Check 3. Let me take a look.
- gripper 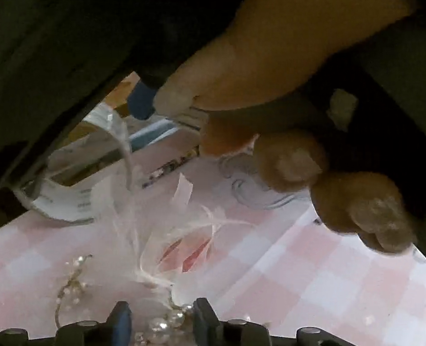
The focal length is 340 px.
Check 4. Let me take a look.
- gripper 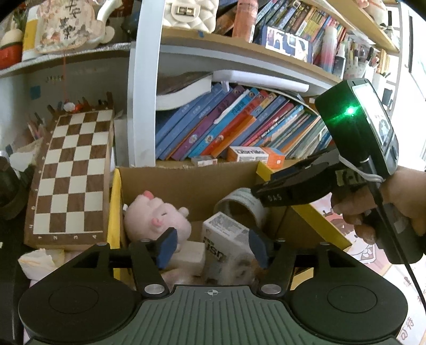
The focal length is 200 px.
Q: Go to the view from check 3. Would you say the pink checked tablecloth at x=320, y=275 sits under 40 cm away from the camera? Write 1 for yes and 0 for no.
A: 1
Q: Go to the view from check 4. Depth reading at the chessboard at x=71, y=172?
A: The camera is separated from the chessboard at x=71, y=172 by 26.5 cm.
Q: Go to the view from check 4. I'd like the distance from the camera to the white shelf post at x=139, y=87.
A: Along the camera's viewing axis, the white shelf post at x=139, y=87 is 28.0 cm out.
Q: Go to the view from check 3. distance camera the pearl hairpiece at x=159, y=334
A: Judging by eye, the pearl hairpiece at x=159, y=334 is 13.8 cm from the camera.
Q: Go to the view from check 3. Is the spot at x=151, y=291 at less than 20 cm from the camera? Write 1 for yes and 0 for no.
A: 1
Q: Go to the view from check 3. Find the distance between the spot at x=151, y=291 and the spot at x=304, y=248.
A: In the real scene, the spot at x=151, y=291 and the spot at x=304, y=248 are separated by 10.0 cm, point to point.
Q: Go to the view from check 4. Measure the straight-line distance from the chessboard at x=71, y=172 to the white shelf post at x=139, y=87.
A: The estimated distance from the white shelf post at x=139, y=87 to the chessboard at x=71, y=172 is 17.8 cm.
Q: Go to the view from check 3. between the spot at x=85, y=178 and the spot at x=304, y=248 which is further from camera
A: Between the spot at x=85, y=178 and the spot at x=304, y=248, the greater distance from the camera belongs to the spot at x=85, y=178.
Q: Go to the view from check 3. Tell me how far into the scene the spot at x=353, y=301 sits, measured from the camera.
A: The distance from the camera to the spot at x=353, y=301 is 16.7 cm.
